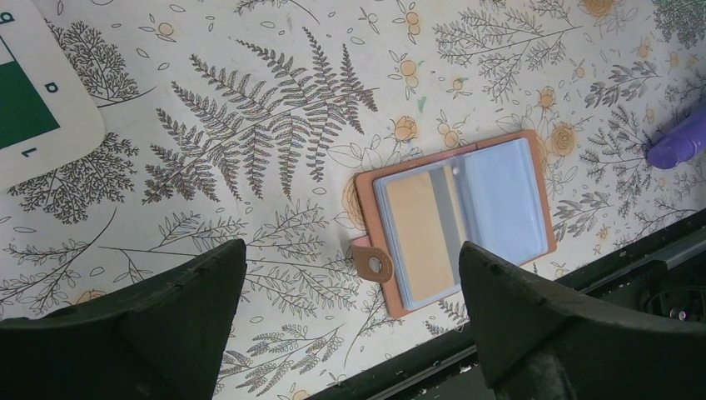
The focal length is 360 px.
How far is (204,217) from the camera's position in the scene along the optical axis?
21.1cm

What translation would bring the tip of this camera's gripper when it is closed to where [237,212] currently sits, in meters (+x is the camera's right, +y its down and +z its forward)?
(-0.069, -0.014, 0.068)

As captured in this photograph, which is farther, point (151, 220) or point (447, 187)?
point (447, 187)

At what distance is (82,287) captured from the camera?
19.0 cm

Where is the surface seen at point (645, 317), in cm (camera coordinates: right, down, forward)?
(6.0, 2.4, 7.3)

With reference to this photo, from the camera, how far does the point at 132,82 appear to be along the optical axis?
19.7 cm

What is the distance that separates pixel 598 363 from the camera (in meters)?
0.064

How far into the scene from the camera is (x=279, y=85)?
22.5 centimetres

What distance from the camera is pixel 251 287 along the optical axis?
220 mm

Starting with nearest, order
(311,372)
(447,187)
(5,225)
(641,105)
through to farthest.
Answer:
(5,225)
(311,372)
(447,187)
(641,105)

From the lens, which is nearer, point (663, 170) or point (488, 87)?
point (488, 87)

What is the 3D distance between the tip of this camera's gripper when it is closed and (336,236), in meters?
0.090

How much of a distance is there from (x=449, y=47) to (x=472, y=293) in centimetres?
20.4

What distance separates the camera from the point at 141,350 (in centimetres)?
7.8

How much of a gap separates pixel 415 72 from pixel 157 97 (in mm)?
169

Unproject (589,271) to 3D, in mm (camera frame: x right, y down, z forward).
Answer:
(215, 62, 325)

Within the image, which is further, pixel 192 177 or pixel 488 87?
pixel 488 87

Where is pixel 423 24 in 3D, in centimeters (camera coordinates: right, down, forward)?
(5.0, -13.1, 26.0)

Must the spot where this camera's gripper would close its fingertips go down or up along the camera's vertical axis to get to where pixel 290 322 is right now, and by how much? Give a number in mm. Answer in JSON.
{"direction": "down", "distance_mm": 57}

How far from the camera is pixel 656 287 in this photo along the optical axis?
0.342 meters

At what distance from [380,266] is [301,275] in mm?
56

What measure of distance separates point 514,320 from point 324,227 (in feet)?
0.505

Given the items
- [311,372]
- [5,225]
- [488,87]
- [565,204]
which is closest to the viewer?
[5,225]

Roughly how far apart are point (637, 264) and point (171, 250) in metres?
0.415

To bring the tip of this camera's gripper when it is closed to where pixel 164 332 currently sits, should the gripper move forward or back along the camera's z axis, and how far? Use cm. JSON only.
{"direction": "back", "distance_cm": 6.2}

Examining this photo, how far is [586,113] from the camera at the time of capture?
318 mm

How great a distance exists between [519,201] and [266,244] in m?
0.193
